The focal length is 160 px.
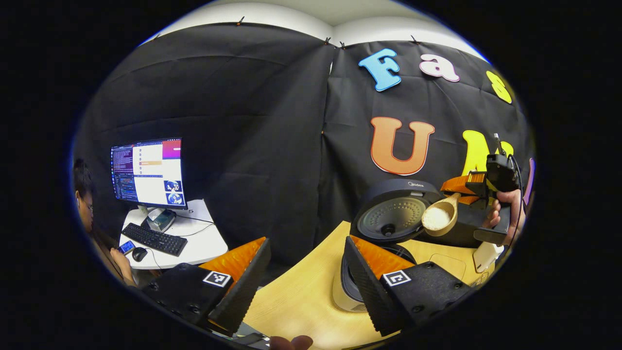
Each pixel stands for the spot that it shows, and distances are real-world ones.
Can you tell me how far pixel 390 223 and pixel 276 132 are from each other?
688 mm

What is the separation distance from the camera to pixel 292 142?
812mm

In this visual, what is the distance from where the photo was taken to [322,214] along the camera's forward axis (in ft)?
3.143

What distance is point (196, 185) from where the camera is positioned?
659 millimetres

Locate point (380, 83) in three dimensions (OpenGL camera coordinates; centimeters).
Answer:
(38.1, 57.1, -62.5)

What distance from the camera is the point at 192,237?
0.429 m

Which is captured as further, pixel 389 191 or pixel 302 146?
pixel 302 146

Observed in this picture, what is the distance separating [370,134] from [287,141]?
43.4cm

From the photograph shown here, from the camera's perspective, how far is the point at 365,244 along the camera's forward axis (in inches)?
4.82

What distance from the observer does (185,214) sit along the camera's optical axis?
0.555 m

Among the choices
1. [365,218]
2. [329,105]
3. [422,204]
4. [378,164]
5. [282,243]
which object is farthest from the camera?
[282,243]

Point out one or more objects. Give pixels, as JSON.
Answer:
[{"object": "wooden spoon", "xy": [439, 218]}, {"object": "rice cooker", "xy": [347, 291]}, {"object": "seated person", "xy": [85, 213]}, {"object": "phone", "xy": [126, 247]}]

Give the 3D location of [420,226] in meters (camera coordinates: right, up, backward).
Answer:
(0.298, -0.151, -0.316)

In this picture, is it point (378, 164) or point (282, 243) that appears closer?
point (378, 164)

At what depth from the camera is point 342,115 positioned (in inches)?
31.07

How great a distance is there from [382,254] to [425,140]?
67.0 cm

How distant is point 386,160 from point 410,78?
20.64 inches

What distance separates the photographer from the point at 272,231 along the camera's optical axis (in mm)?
890
